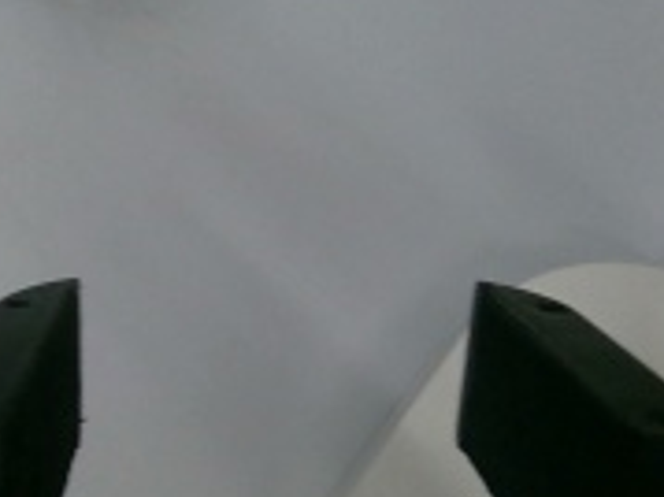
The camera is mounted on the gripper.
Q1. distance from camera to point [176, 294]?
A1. Looks like 0.222m.

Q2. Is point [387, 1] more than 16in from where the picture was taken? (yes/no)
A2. no

